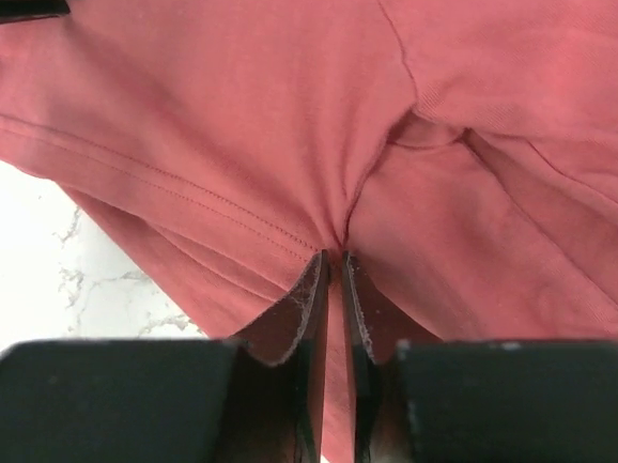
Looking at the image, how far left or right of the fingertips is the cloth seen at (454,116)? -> Right by 3.6 cm
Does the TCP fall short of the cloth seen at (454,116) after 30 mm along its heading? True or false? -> False
